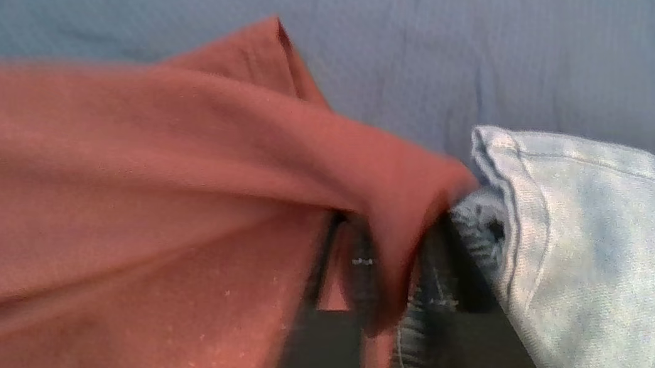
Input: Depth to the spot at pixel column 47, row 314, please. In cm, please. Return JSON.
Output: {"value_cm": 19.9}
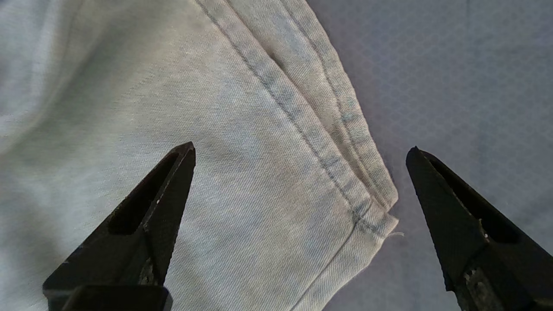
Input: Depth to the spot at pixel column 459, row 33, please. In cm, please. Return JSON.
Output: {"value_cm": 19.5}
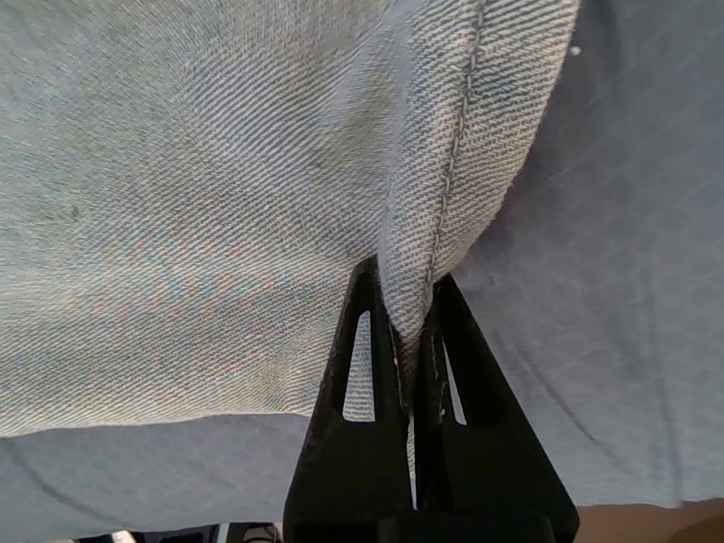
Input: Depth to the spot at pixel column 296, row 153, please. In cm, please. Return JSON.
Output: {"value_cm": 11.0}
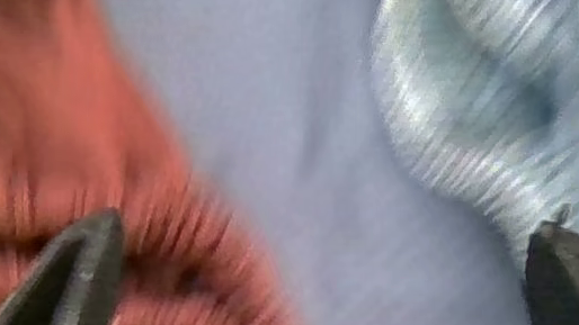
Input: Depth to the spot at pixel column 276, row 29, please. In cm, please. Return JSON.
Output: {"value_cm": 28.1}
